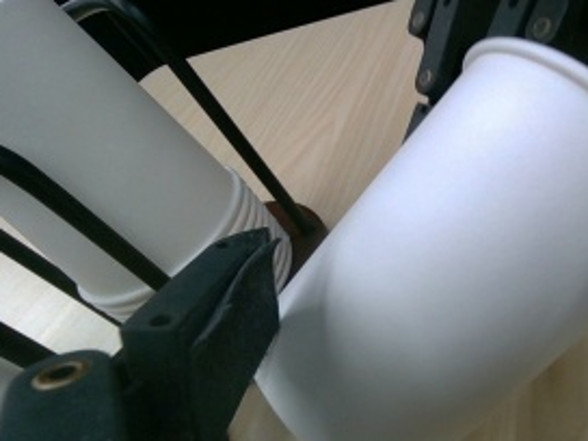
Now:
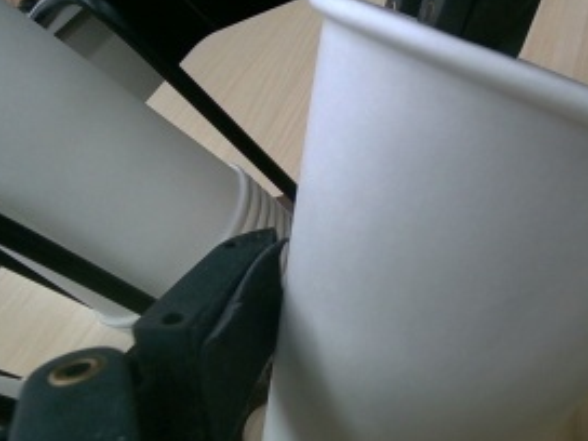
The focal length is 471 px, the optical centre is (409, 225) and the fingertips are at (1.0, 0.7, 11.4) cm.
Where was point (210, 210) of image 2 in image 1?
[204, 210]
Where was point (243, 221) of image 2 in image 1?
[232, 223]
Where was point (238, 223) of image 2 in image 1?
[228, 225]
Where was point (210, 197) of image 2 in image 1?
[205, 198]
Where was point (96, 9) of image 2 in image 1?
[126, 13]
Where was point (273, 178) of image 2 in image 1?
[266, 183]
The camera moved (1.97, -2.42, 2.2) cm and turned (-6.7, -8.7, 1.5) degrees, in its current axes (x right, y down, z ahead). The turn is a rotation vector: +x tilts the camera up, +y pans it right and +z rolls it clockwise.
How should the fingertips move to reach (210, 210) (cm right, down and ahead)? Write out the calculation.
In image 1: (204, 210)
Lens distortion: small
Without the rotation = (204, 210) rotated by (6.7, 8.7, -1.5) degrees = (282, 161)
Parallax in x = 282 - 210 = 72 px
Pixels from centre = 282 - 409 = -127 px
Depth = (focal length * move right - pixels from centre * move ahead) / parallax = (471 * 1.97 - (-127) * 2.2) / 72 = (927.87 - (-279.4)) / 72 = 1207.27 / 72 = 16.8 cm
Right of the camera = (x - centre x) * depth / focal length = (210 - 409) * 16.8 / 471 = -7.1 cm
Down from the camera = (y - centre y) * depth / focal length = (210 - 225) * 16.8 / 471 = -0.5 cm
Offset = (right, down, depth) - fingertips = (-7.1, -0.5, 16.8) - (1.0, 0.7, 11.4) = (-8.1, -1.2, 5.4) cm
Between the fingers? no
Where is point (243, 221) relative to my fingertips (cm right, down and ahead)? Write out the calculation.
In image 1: (232, 223)
Lens distortion: small
Without the rotation = (232, 223) rotated by (6.7, 8.7, -1.5) degrees = (308, 172)
Parallax in x = 308 - 243 = 65 px
Pixels from centre = 308 - 409 = -101 px
Depth = (focal length * move right - pixels from centre * move ahead) / parallax = (471 * 1.97 - (-101) * 2.2) / 65 = (927.87 - (-222.2)) / 65 = 1150.07 / 65 = 17.7 cm
Right of the camera = (x - centre x) * depth / focal length = (243 - 409) * 17.7 / 471 = -6.2 cm
Down from the camera = (y - centre y) * depth / focal length = (221 - 225) * 17.7 / 471 = -0.2 cm
Offset = (right, down, depth) - fingertips = (-6.2, -0.2, 17.7) - (1.0, 0.7, 11.4) = (-7.2, -0.9, 6.3) cm
Between the fingers? no
